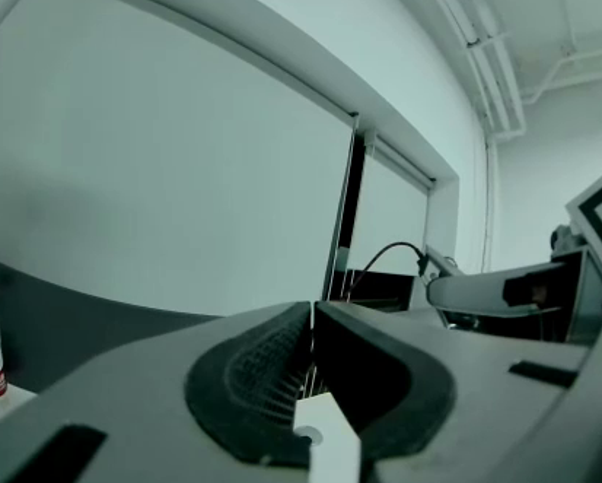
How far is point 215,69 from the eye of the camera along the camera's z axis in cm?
47.4

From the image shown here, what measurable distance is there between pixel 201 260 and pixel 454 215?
52.68 inches

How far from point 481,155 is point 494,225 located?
0.68 metres

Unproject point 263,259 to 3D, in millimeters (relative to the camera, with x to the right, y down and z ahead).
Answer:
(-110, 52, 645)

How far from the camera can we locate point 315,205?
0.73 m

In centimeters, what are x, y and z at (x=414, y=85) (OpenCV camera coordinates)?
(56.0, -72.7, 80.6)

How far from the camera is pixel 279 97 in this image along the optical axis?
59.9 cm

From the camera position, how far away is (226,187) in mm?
557

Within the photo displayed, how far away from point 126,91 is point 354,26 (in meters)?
0.80

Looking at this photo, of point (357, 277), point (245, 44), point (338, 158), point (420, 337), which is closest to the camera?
point (420, 337)

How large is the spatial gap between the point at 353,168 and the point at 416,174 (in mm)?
507

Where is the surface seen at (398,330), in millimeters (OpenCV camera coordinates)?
(36, 35, 80)

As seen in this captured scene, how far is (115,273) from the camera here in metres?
0.43

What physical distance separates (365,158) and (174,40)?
2.799ft

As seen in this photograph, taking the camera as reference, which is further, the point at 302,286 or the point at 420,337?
the point at 302,286

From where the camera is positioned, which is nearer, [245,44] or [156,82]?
[156,82]

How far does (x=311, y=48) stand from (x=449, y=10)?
50.47 inches

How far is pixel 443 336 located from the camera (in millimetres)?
71

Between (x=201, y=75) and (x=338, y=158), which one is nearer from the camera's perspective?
(x=201, y=75)

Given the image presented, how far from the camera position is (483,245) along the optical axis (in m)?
1.68

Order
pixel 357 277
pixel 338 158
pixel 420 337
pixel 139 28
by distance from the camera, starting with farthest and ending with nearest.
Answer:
pixel 357 277
pixel 338 158
pixel 139 28
pixel 420 337

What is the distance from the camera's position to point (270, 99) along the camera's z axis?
58.5cm

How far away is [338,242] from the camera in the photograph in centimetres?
91.1
